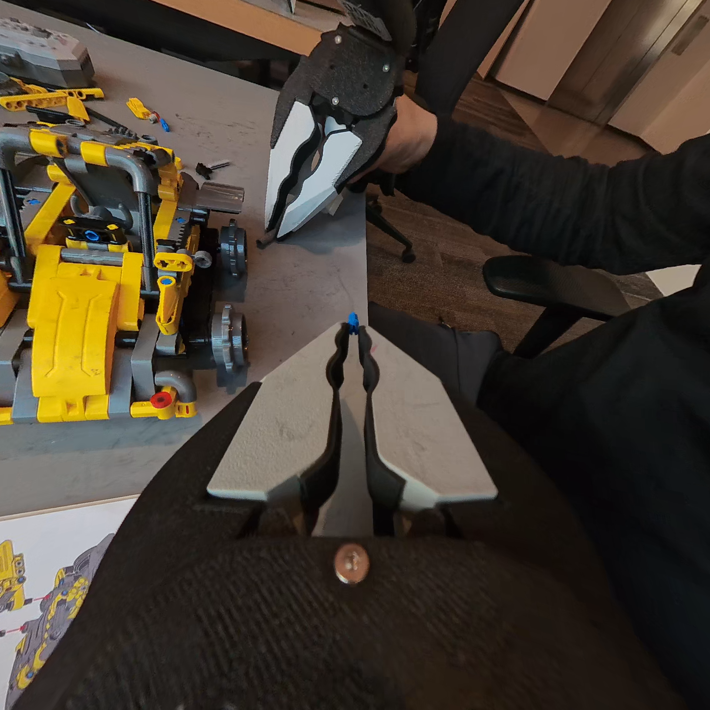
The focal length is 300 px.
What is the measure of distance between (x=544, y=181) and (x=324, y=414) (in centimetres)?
36.4

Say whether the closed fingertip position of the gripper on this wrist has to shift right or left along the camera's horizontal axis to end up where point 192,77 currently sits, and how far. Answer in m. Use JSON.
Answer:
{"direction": "left", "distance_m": 0.221}

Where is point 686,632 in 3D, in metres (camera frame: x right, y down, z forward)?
(0.173, 0.145, 0.156)

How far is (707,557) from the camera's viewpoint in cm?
15.4

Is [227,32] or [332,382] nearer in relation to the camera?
[332,382]

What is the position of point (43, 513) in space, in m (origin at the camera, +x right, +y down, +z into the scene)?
(-0.131, 0.067, 0.126)

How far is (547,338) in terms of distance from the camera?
511 mm

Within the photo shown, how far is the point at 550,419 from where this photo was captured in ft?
0.785

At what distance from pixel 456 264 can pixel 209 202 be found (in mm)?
1576

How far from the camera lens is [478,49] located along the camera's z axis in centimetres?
76.5

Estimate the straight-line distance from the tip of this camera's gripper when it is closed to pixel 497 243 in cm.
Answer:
198.3

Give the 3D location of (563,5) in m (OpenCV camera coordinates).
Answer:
(2.595, -4.349, 3.709)

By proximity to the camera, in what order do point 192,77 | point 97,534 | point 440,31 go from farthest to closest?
point 440,31
point 192,77
point 97,534

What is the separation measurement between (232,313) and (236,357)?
25 millimetres

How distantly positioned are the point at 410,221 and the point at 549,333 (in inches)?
54.58

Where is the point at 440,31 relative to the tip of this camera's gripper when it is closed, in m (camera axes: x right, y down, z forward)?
(0.286, -1.064, 0.842)

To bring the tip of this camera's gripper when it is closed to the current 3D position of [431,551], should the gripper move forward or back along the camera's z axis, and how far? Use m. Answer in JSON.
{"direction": "back", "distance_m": 0.101}

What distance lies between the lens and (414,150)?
285mm

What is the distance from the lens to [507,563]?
1.96 inches

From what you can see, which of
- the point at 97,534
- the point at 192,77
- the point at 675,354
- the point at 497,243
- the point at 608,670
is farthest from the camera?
the point at 497,243

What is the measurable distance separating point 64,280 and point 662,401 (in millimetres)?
336

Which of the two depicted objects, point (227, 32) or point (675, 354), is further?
point (227, 32)

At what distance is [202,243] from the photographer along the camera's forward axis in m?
0.200

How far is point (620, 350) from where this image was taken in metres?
0.227

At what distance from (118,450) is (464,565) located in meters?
0.164

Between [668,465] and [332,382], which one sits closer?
[332,382]

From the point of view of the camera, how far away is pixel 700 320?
19.9 centimetres
